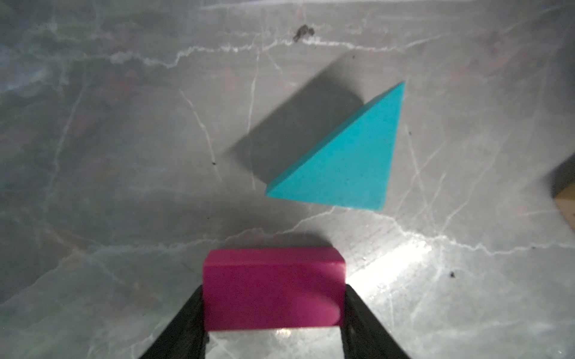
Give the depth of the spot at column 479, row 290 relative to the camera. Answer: 3.9 inches
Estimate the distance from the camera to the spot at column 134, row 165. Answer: 3.9 inches
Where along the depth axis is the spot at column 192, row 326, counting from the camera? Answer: 2.9 inches
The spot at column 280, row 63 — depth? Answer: 3.7 inches
